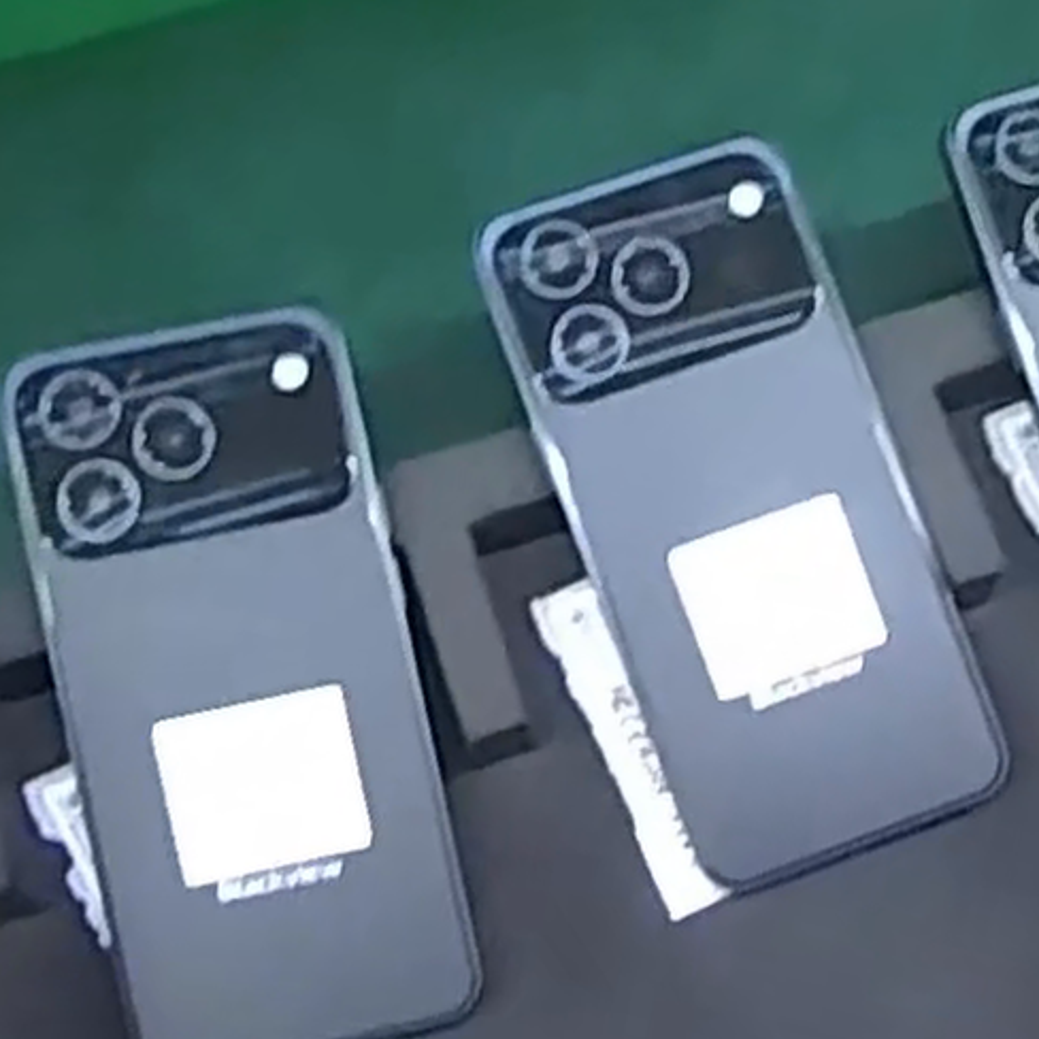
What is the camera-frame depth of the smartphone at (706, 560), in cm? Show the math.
Opposite edges: (618, 177), (865, 845)
True size across the view ≈ 16.3 cm
Apparent size = √((865 - 618)² + (845 - 177)²) = 712 px
Focal length ≈ 1630 px
Depth = focal length · true size / apparent size = 1630 · 16.3 / 712 = 37.3 cm
